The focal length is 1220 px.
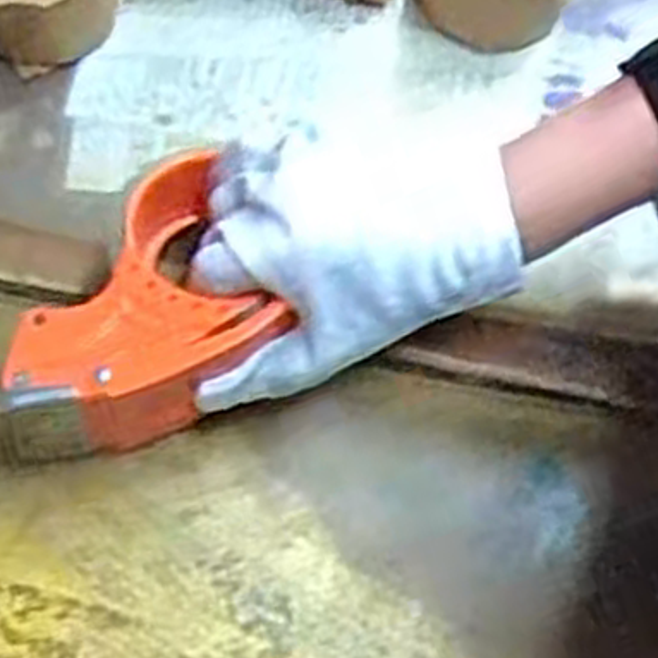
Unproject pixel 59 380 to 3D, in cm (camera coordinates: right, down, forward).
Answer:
(-10.8, 2.1, 48.4)

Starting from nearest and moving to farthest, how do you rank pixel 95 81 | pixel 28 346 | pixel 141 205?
pixel 28 346 < pixel 141 205 < pixel 95 81

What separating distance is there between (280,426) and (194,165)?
0.123m

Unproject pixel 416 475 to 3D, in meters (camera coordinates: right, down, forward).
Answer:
(0.038, 0.064, 0.541)

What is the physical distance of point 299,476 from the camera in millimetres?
535

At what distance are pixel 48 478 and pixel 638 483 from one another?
0.255 meters

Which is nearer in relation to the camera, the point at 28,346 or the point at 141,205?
the point at 28,346

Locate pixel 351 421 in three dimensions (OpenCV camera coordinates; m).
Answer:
(0.010, 0.041, 0.550)

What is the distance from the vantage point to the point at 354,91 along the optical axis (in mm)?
640

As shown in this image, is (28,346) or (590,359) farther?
(590,359)

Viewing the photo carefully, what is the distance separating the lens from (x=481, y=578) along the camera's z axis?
0.520m

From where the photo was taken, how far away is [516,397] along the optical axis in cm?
55.7

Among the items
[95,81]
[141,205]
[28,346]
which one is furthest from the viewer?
[95,81]

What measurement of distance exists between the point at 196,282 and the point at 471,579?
0.556 ft

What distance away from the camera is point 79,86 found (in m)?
0.623

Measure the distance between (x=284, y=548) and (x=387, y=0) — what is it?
306 millimetres

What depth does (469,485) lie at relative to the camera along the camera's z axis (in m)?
0.540

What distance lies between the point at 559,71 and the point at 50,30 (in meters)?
0.263

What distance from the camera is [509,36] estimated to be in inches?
26.06

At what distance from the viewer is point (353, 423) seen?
550 mm

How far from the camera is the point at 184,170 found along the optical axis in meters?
0.545

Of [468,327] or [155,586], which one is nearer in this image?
[155,586]

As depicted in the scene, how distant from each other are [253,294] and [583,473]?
0.543 feet
